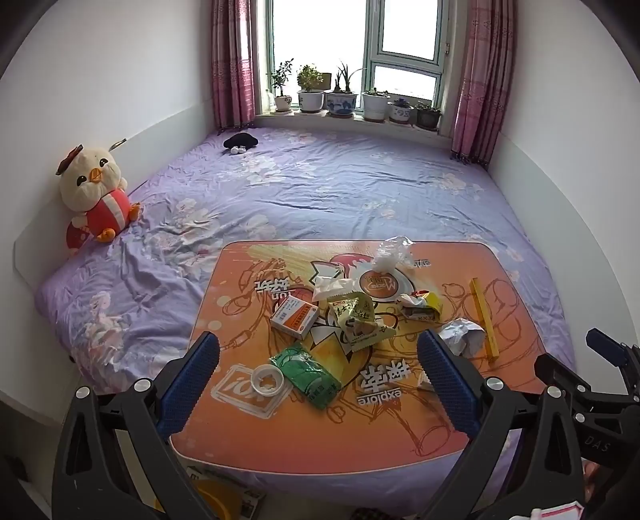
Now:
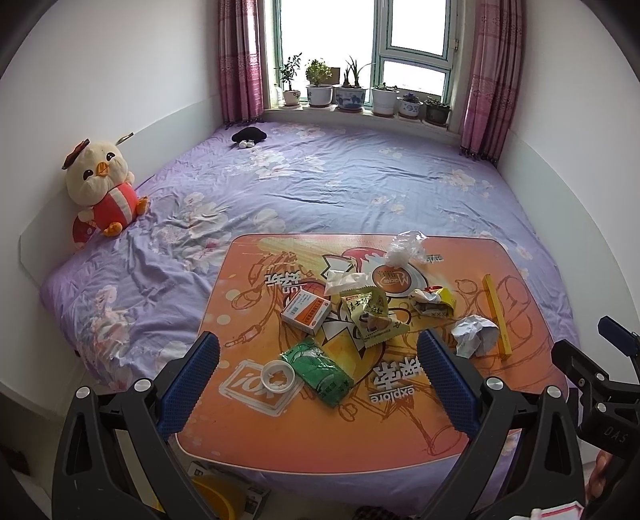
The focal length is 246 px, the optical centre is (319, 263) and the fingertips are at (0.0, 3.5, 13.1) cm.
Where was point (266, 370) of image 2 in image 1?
[256, 374]
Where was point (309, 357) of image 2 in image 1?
[297, 361]
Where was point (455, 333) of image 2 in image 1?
[442, 336]
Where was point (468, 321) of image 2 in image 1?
[454, 324]
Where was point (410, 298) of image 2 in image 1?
[396, 302]
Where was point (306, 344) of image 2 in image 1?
[294, 348]
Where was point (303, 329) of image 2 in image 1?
[291, 334]
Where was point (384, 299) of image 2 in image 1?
[370, 304]
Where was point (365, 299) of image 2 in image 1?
[351, 305]
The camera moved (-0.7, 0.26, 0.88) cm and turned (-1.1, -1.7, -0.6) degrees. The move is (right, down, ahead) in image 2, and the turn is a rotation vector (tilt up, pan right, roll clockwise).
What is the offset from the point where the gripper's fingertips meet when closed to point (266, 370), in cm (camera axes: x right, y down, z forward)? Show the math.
In image 1: (256, 374)
Lens distortion: too large to triangulate
Depth by eye ≈ 26.8 cm
Right of the camera ≈ -6.3 cm
Down from the camera ≈ 12.7 cm
Offset = (right, down, depth) − fingertips = (-6.3, 12.7, 26.8) − (0.0, 3.5, 13.1) = (-6.3, 9.2, 13.7) cm
Is that point where the fingertips would close? no
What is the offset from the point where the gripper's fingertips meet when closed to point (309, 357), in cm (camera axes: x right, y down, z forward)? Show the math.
In image 1: (297, 361)
Lens distortion: small
With the camera's turn undone = (297, 361) rotated by (1.1, 1.7, 0.6) degrees = (303, 355)
Shift in x = 303 − 309 = -6 px, too small to triangulate
Depth by eye ≈ 27.6 cm
Right of the camera ≈ -1.2 cm
Down from the camera ≈ 11.1 cm
Offset = (right, down, depth) − fingertips = (-1.2, 11.1, 27.6) − (0.0, 3.5, 13.1) = (-1.2, 7.6, 14.5) cm
Is that point where the fingertips would close? no
